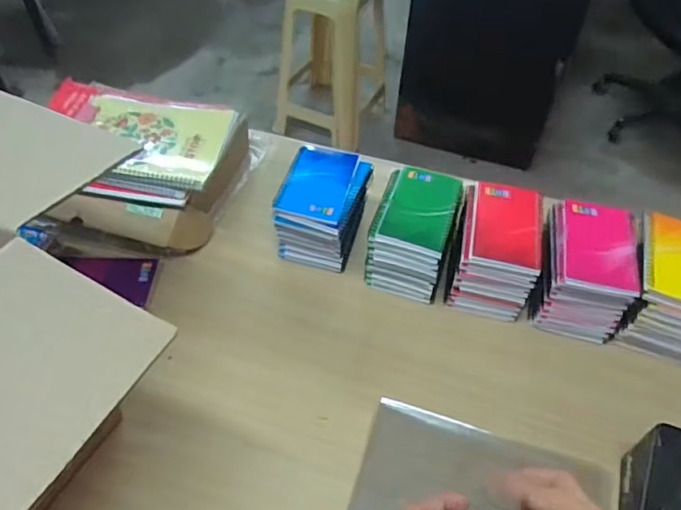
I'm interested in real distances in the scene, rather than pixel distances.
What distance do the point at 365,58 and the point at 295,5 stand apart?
1.430 ft

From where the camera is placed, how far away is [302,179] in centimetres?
72.5

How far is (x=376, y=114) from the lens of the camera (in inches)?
109.20

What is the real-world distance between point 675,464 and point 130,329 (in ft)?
1.667

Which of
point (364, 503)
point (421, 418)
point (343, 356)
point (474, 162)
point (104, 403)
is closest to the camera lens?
point (104, 403)

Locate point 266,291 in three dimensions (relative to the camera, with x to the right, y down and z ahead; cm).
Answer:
(-10.1, 5.1, 76.0)

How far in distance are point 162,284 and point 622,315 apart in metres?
0.592

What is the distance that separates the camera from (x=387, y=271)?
72.2 cm

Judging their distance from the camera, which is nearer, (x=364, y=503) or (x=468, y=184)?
(x=364, y=503)

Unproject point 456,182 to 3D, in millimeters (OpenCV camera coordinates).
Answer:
(154, -97, 738)

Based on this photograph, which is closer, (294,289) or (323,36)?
(294,289)

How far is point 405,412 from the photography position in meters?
0.630

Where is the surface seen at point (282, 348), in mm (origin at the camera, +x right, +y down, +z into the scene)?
(-74, 119, 702)

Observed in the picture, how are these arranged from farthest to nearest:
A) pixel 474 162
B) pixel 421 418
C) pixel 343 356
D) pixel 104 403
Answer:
pixel 474 162
pixel 343 356
pixel 421 418
pixel 104 403

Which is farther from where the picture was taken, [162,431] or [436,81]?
[436,81]

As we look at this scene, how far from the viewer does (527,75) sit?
7.472ft

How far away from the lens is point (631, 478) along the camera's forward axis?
1.911ft

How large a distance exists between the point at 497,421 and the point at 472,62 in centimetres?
201.1

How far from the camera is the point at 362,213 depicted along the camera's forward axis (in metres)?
0.816

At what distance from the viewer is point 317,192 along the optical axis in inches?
28.32

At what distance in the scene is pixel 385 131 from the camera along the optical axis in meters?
2.857

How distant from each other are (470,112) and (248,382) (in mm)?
2096

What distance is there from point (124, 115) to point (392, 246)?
0.467 metres
